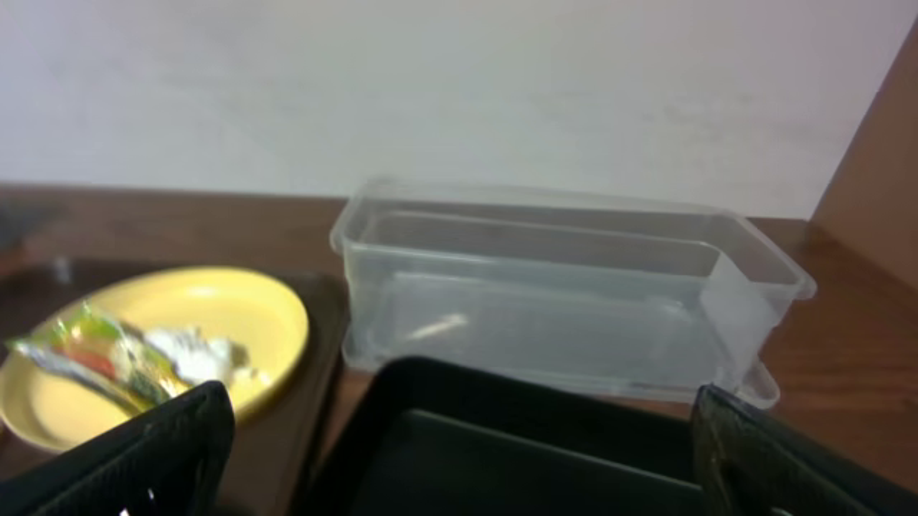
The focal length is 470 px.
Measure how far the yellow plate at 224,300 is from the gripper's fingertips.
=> Around 35.3 cm.
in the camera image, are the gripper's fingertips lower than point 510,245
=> Yes.
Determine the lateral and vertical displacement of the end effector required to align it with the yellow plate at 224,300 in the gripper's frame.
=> 19.6 cm to the left, 12.5 cm down.
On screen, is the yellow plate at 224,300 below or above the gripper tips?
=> Above.
